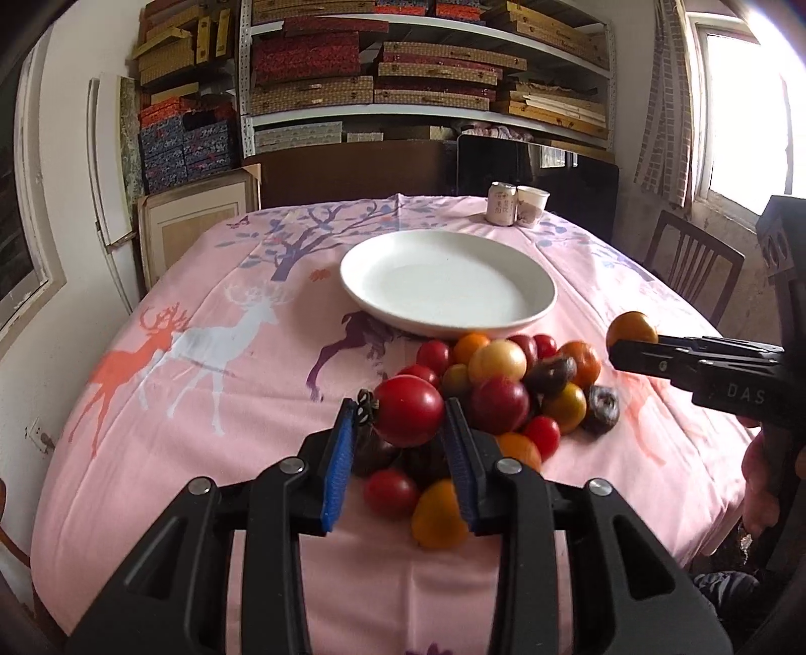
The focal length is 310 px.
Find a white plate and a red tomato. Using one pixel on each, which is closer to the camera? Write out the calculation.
White plate: at (429, 282), depth ≈ 38.3 cm
Red tomato: at (409, 412), depth ≈ 10.9 cm
Depths: 10.9 < 38.3
Answer: red tomato
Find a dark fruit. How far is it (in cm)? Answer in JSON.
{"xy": [603, 412], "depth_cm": 19.9}
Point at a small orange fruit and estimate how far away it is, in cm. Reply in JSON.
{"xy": [516, 446], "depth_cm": 15.5}
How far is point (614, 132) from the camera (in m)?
1.19
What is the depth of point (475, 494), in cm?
6.8
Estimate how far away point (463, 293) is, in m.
0.36
